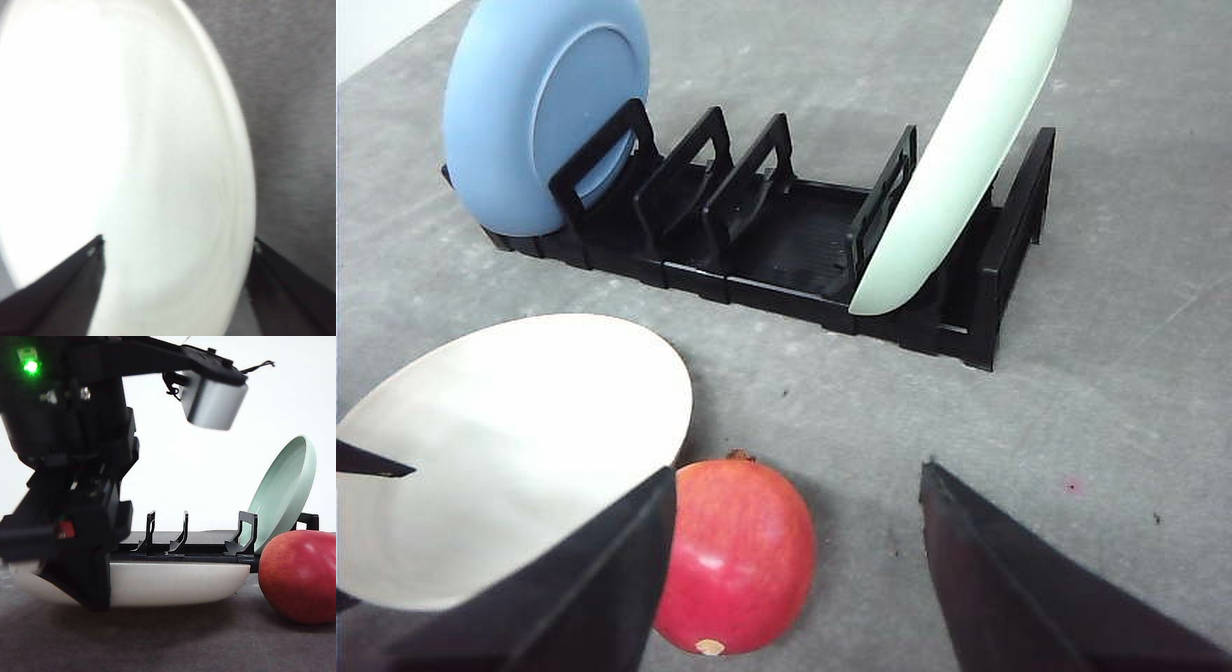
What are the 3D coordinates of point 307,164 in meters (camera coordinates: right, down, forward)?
(0.061, -0.002, 0.139)

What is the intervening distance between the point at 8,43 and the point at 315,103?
185mm

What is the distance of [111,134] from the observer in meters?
0.192

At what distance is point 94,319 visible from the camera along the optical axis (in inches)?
7.78

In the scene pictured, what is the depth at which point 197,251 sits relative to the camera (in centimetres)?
16.2

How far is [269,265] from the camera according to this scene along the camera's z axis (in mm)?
100

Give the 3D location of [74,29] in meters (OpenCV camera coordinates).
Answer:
(-0.054, -0.080, 0.185)

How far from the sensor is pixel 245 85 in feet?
0.480

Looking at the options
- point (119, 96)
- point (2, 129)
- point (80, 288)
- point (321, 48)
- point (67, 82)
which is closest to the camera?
point (80, 288)

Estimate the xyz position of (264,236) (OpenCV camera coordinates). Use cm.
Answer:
(4.7, 3.4, 15.6)

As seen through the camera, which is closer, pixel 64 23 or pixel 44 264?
pixel 64 23

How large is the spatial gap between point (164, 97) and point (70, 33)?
7.5 centimetres

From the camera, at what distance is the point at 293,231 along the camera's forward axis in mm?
148

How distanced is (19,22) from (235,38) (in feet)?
0.449

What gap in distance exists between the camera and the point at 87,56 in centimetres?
18.6

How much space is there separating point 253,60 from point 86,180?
0.132 metres

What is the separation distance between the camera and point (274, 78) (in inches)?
5.49

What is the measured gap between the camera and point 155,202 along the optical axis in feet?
0.579

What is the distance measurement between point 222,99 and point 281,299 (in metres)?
0.088

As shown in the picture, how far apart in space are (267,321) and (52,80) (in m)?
0.183

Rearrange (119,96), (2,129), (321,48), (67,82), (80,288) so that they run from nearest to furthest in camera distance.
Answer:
(80,288)
(321,48)
(119,96)
(67,82)
(2,129)

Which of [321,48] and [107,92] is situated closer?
[321,48]

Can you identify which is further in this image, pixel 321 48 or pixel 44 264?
pixel 44 264
